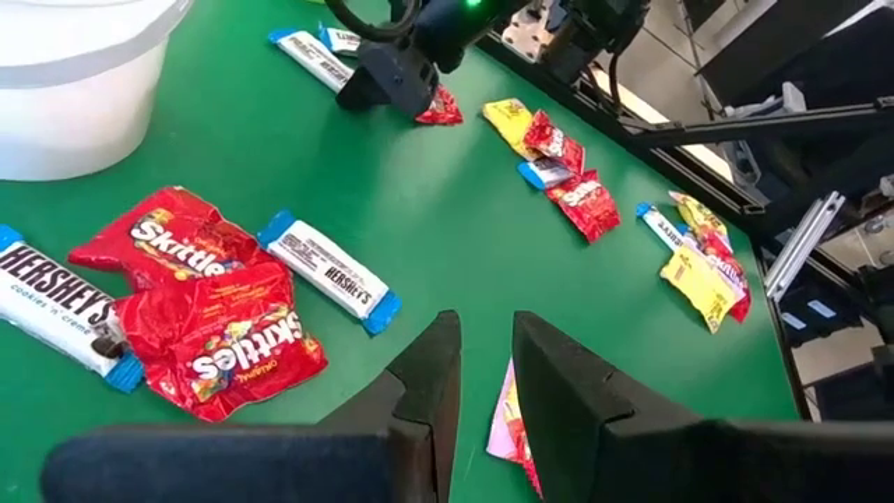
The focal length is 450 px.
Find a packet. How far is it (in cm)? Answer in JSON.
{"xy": [225, 348], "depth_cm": 21.8}
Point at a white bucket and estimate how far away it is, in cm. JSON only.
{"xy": [81, 46], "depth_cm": 17.2}
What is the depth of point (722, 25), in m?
4.49
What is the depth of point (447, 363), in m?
0.08
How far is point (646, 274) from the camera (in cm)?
45.5
